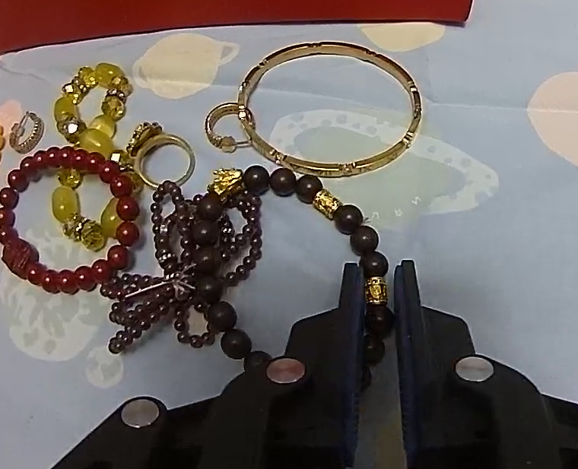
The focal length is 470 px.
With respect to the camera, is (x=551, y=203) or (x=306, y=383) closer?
(x=306, y=383)

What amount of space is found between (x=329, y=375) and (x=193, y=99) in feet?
0.389

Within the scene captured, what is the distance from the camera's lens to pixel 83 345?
13.7cm

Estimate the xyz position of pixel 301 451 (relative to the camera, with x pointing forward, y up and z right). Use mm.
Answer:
(69, -34, 1)

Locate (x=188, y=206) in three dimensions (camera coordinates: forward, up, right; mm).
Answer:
(145, 8, -32)

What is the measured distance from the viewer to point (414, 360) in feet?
0.270

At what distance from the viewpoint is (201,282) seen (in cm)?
13.2

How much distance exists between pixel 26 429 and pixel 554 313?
0.546ft

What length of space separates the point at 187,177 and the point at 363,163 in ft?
0.190

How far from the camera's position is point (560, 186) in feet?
0.418

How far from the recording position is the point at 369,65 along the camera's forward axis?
157 millimetres

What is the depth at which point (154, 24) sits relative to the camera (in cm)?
17.8

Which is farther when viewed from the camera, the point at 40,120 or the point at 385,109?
the point at 40,120

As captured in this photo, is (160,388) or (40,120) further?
(40,120)

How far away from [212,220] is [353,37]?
8.7cm

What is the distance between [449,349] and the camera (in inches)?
3.29

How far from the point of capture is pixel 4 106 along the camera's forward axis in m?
0.186

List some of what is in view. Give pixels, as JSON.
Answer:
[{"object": "ring", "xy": [164, 158]}, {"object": "thin gold bangle", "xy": [332, 170]}, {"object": "red bead bracelet", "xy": [61, 280]}, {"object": "dark bead bracelet", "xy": [363, 238]}, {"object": "yellow-green glass bracelet", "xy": [96, 108]}, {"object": "small hoop earring", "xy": [29, 131]}]
